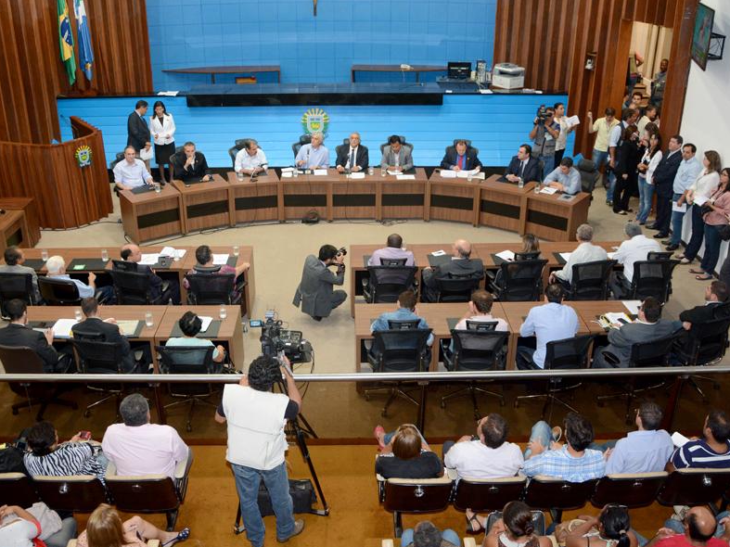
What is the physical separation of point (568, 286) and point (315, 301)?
2.88m

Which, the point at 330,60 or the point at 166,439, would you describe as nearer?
the point at 166,439

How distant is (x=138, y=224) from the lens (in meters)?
11.1

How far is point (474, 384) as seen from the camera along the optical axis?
609 centimetres

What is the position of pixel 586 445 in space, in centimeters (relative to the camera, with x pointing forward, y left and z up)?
(483, -139, -108)

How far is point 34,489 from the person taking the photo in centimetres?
477

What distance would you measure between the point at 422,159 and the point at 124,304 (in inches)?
294

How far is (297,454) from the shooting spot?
570 cm

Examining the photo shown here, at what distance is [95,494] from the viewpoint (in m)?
4.82

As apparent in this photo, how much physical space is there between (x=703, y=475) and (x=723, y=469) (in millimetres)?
122

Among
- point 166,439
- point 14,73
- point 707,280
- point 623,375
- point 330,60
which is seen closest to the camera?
point 166,439

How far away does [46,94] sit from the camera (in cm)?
1338

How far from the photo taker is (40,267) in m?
8.71

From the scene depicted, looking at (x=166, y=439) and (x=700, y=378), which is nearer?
(x=166, y=439)

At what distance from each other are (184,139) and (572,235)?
23.6 ft

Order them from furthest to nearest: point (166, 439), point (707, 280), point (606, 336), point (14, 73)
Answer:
point (14, 73) → point (707, 280) → point (606, 336) → point (166, 439)

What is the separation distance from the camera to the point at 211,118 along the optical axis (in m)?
13.9

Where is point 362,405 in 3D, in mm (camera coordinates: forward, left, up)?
(5924, 23, -1027)

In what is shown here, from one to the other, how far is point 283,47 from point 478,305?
1086cm

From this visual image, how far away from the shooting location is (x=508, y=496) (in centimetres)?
489

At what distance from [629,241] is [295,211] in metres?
5.36

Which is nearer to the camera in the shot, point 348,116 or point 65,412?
point 65,412

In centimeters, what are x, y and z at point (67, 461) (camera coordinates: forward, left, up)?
(483, 191, -121)
